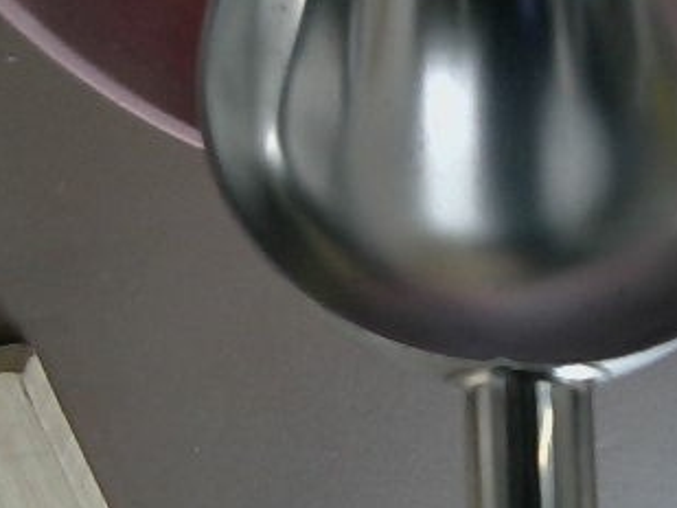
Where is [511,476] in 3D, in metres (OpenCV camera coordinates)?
(0.020, 0.026, 0.115)

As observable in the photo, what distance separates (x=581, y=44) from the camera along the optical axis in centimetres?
13.2

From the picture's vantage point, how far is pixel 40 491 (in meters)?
0.33

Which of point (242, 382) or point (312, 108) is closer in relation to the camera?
point (312, 108)

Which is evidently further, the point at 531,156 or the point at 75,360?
the point at 75,360

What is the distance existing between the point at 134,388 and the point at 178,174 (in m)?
0.08

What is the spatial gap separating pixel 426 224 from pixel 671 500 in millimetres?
282

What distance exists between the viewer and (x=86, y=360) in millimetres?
325

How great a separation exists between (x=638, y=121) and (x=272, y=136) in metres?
0.05

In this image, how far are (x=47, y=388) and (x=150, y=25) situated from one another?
0.16 metres

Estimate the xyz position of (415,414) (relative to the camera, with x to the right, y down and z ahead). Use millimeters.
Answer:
(26, 55, 344)

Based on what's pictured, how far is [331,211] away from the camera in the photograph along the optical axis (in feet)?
0.46

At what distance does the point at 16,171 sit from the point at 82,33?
12.0 centimetres

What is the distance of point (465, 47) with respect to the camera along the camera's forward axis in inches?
5.30

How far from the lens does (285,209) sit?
145 millimetres

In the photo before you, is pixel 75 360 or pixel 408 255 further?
pixel 75 360

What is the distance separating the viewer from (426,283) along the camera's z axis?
134mm

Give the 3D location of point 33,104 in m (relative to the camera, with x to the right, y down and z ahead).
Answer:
(-0.081, -0.040, 0.283)

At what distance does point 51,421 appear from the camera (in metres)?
0.32

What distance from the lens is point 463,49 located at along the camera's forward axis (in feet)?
0.44

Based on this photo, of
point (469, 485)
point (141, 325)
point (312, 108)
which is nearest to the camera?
point (469, 485)

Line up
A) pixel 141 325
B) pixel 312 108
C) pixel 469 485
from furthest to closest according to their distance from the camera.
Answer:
1. pixel 141 325
2. pixel 312 108
3. pixel 469 485
